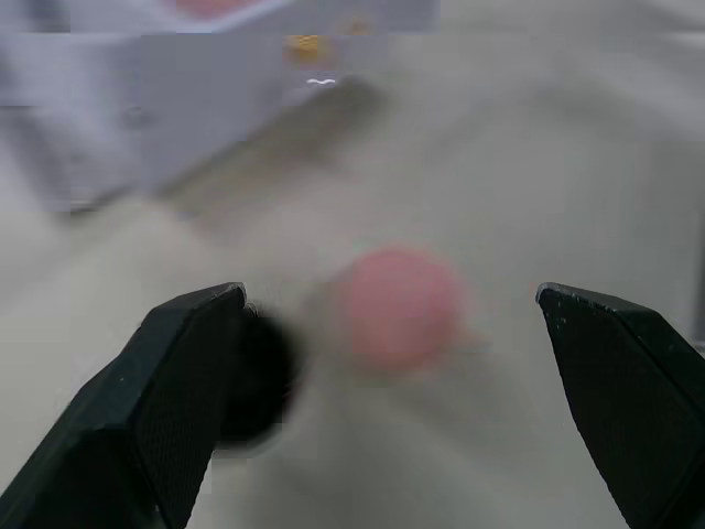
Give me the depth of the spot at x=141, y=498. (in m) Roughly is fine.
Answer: Around 0.06 meters
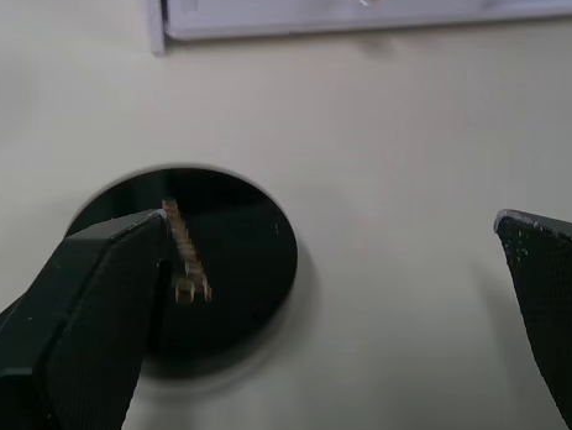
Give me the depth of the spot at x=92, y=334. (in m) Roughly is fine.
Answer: Around 0.06 meters
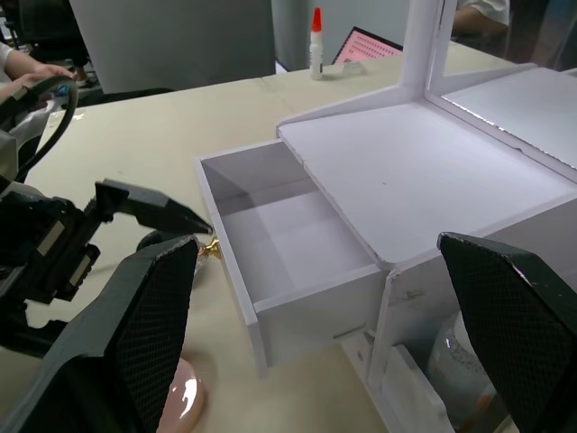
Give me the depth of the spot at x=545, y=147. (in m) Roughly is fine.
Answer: Around 0.21 meters
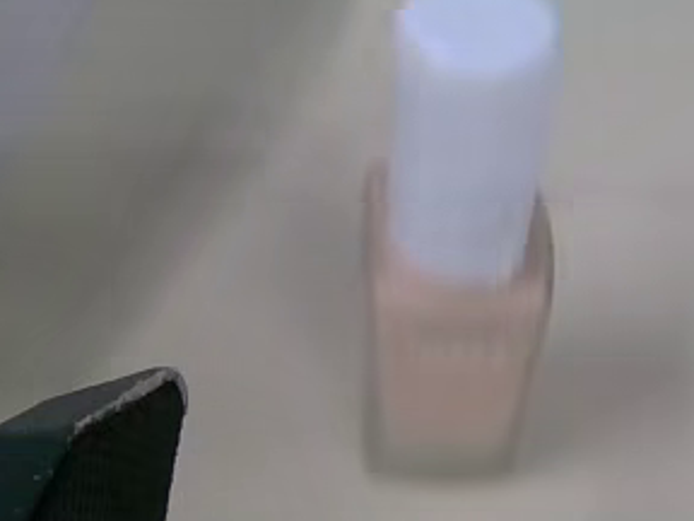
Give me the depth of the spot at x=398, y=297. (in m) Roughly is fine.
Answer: Around 0.16 meters
